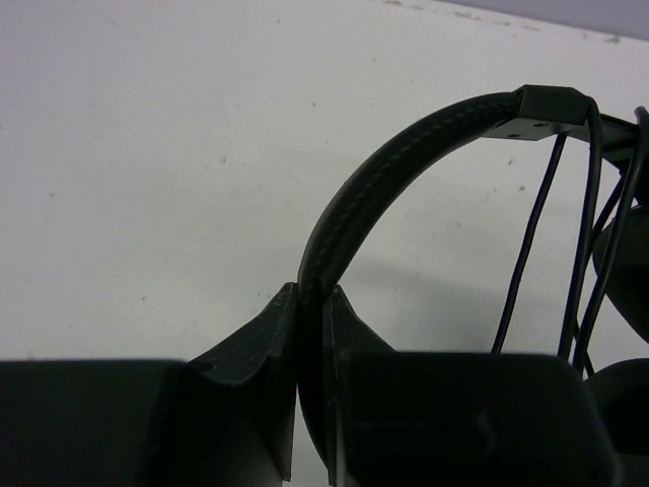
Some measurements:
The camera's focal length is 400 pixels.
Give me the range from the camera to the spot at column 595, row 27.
Maybe 404 millimetres.
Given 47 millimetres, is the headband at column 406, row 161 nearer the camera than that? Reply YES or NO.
NO
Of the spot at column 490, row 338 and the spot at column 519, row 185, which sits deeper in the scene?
the spot at column 519, row 185
